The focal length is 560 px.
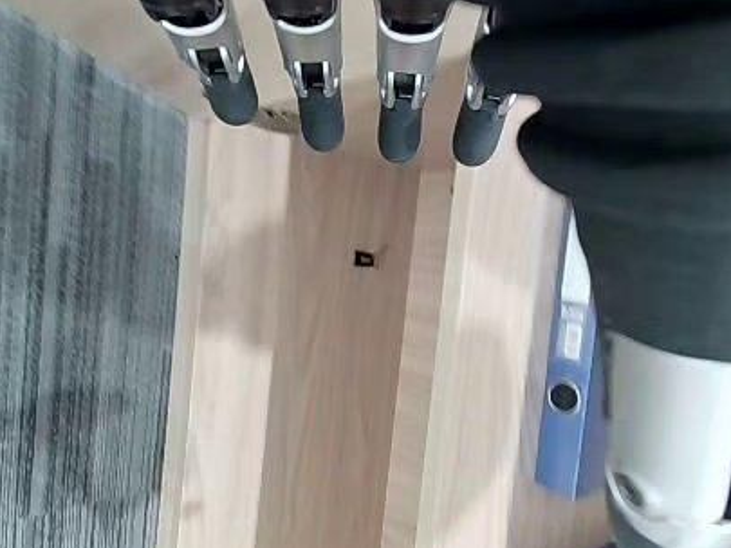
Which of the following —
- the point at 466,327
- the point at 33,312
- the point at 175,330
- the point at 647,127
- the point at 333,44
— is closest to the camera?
the point at 647,127

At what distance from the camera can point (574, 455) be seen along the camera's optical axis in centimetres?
44.1

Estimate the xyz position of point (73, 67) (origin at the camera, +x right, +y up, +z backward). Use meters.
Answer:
(-0.311, 0.220, -0.607)

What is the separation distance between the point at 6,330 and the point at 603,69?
669 millimetres

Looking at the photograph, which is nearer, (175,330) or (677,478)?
(677,478)

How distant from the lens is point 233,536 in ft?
2.337

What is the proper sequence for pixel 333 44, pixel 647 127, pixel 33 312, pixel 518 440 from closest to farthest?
pixel 647 127 → pixel 333 44 → pixel 518 440 → pixel 33 312

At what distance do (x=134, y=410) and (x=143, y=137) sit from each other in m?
0.326

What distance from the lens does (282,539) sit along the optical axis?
0.759m

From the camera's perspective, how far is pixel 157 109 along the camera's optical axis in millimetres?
667

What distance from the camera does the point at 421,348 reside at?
828mm

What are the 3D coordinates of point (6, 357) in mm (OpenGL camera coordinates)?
(-377, -88, -591)

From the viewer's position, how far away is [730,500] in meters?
0.080

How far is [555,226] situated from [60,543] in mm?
639

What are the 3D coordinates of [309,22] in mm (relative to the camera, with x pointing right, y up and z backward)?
(-13, 56, -128)

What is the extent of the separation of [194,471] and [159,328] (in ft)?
0.581

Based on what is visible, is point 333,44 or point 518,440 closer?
point 333,44

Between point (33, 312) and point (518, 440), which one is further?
point (33, 312)

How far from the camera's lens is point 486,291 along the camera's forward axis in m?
0.398

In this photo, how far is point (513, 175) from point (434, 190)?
1.370 feet

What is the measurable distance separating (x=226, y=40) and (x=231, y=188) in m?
0.552

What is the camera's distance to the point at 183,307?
2.254 ft

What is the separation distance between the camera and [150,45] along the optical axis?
521 millimetres
